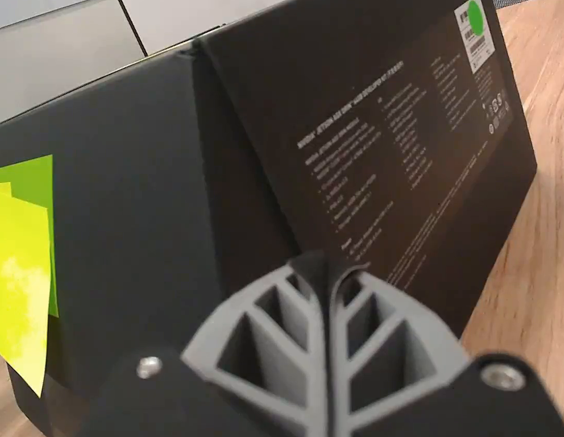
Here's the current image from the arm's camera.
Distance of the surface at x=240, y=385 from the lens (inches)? 3.1 inches.
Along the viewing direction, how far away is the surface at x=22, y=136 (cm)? 20.8 centimetres.
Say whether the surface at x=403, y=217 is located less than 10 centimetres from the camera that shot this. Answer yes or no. No.
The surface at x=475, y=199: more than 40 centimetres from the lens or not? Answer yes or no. No.
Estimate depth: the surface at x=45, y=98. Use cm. 199.4 centimetres.
